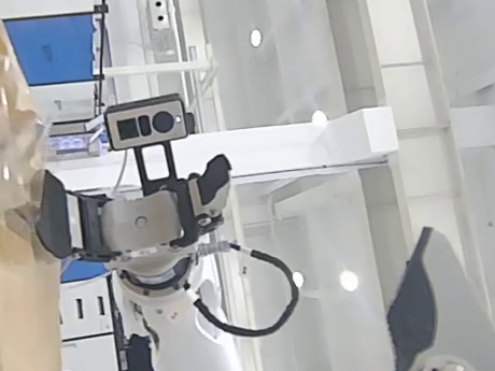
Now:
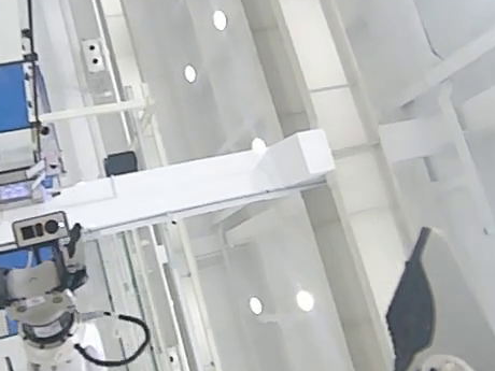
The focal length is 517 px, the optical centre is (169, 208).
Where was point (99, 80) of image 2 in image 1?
[163, 37]
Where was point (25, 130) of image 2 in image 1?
[88, 82]
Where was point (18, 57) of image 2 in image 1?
[89, 8]
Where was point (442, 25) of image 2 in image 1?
out of view
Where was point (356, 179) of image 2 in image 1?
[419, 162]
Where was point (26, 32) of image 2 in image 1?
out of view
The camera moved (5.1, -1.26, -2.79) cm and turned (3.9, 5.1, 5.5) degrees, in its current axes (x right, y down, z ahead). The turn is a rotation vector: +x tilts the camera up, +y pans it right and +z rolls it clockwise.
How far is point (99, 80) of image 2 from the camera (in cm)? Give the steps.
Same point in image 1: (163, 37)
Lens distortion: small
With the camera's turn undone = (163, 37) rotated by (-3.9, -5.1, -5.5) degrees = (103, 78)
Shift in x = 103 - 99 = 4 px, too small to triangulate
Estimated depth ~ 693.5 cm
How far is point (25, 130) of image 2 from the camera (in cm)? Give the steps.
Same point in image 1: (88, 82)
Lens distortion: small
With the camera's turn undone = (88, 82) rotated by (-3.9, -5.1, -5.5) degrees = (31, 127)
Shift in x = 31 - 25 = 6 px, too small to triangulate
Estimated depth ~ 515.8 cm
